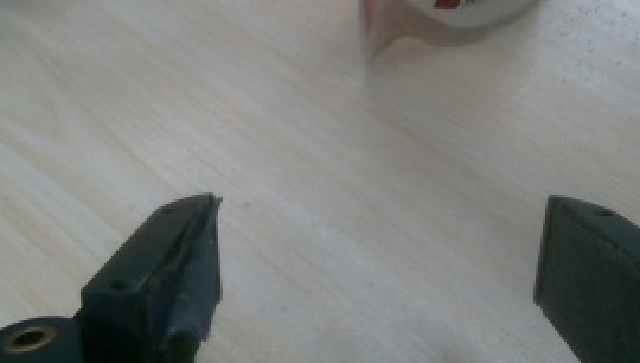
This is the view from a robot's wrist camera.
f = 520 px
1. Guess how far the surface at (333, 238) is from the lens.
0.15 m.
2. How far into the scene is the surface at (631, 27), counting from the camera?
0.19 m.
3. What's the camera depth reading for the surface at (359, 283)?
0.14 m.
